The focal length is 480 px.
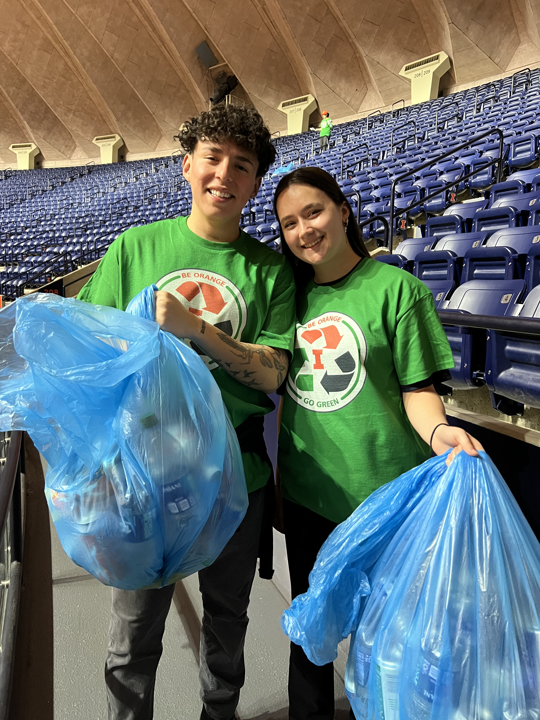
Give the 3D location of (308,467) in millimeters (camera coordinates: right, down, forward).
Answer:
(92, 258, 1159)

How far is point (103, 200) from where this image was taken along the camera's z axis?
18.0m

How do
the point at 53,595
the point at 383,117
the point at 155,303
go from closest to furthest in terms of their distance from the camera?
the point at 155,303, the point at 53,595, the point at 383,117

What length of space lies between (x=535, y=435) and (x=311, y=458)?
63 cm

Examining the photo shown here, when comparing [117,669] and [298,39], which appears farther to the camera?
[298,39]

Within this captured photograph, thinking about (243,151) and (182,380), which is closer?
(182,380)

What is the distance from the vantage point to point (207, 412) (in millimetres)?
885

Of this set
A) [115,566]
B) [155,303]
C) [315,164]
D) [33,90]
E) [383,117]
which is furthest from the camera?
[33,90]

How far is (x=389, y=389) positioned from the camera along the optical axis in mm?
1130

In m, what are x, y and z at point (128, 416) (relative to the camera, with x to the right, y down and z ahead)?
(-0.24, 0.09, 0.80)

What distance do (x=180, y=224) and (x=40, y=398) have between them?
579 millimetres

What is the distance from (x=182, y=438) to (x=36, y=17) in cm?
2696

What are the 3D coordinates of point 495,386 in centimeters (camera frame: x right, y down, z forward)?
(92, 11, 196)

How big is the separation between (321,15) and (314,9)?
1.03ft

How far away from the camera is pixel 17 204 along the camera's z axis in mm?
20031

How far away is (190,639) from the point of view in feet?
5.51

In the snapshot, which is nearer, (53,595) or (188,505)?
(188,505)

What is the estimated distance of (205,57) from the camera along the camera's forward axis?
20766 mm

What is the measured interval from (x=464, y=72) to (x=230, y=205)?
1970 cm

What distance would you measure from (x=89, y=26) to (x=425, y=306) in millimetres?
25307

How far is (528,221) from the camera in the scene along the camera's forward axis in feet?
12.8

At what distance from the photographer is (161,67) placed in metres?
21.8

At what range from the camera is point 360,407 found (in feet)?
3.61
